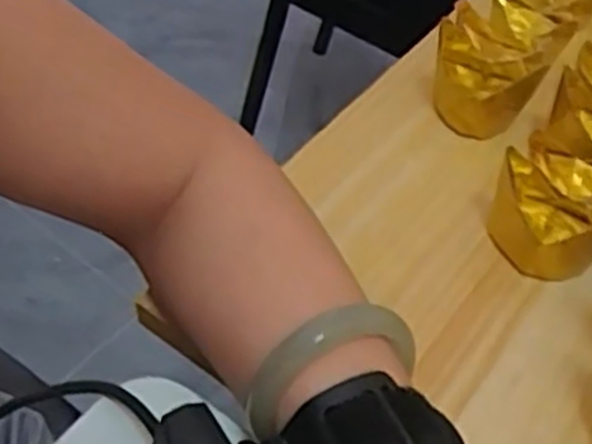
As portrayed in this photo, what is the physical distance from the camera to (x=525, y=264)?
1.210 ft

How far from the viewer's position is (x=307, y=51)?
1569 mm

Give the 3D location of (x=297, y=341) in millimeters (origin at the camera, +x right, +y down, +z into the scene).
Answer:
(0, 40, 281)

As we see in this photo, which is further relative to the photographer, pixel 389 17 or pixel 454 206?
pixel 389 17

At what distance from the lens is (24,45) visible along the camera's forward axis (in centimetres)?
24.8

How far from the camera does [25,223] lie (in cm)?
124.3

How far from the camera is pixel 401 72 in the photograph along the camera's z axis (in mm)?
453

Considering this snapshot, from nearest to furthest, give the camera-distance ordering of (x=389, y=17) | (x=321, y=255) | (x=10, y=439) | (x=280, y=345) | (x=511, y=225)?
(x=280, y=345)
(x=321, y=255)
(x=511, y=225)
(x=10, y=439)
(x=389, y=17)

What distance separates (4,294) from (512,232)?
0.98 metres

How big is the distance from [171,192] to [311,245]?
55 mm

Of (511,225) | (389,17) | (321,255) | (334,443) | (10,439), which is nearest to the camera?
(334,443)

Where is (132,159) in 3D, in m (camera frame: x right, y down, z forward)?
(-0.058, -0.022, 0.291)

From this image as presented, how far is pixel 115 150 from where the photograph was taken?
0.29 meters

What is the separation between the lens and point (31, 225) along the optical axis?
124.6cm

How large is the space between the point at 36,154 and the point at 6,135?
0.01 m

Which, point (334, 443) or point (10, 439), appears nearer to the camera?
point (334, 443)

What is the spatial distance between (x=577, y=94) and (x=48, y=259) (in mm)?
975

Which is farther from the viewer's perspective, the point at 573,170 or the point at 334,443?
the point at 573,170

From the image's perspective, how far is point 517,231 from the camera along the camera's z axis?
36.4 cm

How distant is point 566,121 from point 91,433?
0.847 feet

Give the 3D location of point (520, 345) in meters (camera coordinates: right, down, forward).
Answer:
(0.094, 0.052, 0.351)

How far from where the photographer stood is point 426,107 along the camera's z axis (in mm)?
438

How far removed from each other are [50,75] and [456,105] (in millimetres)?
230
